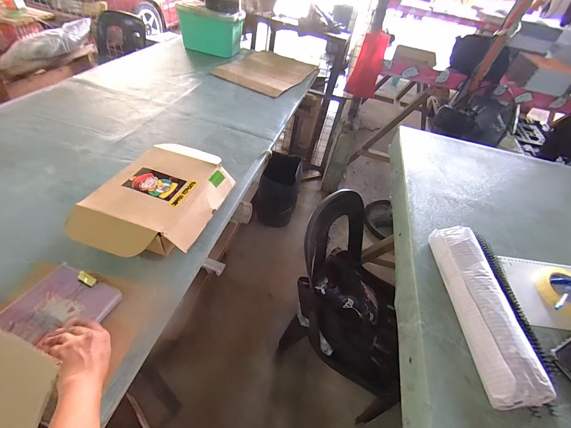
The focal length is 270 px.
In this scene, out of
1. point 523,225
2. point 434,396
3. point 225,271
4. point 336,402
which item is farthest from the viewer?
point 225,271

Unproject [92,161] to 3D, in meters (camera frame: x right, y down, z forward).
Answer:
(-0.577, -0.156, 0.796)

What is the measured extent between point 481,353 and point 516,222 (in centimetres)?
42.0

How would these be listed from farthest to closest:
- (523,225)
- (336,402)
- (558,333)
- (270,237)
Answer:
(270,237) → (336,402) → (523,225) → (558,333)

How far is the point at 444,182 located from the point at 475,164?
0.203 metres

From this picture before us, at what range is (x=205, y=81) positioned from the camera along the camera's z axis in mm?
1303

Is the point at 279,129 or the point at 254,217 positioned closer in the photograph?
the point at 279,129

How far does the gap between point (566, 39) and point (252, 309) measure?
2.647m

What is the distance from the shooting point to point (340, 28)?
2.017 m

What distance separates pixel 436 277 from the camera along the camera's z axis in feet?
1.708

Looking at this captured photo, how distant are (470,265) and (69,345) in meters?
0.669

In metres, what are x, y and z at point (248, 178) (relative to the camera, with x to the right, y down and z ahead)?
(-0.114, -0.108, 0.814)

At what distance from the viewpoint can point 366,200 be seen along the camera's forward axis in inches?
76.11

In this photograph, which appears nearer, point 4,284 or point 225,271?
point 4,284

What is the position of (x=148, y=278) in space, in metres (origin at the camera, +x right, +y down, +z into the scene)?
(-0.287, 0.135, 0.556)

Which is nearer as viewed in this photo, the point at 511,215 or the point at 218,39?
the point at 511,215

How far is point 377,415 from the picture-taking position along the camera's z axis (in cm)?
100.5

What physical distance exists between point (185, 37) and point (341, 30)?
114.8cm

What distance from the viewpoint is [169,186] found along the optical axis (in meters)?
0.649

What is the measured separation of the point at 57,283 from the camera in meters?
0.514

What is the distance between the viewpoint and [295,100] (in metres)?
1.277

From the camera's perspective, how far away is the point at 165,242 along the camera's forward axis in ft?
1.857

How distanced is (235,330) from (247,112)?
96.2cm
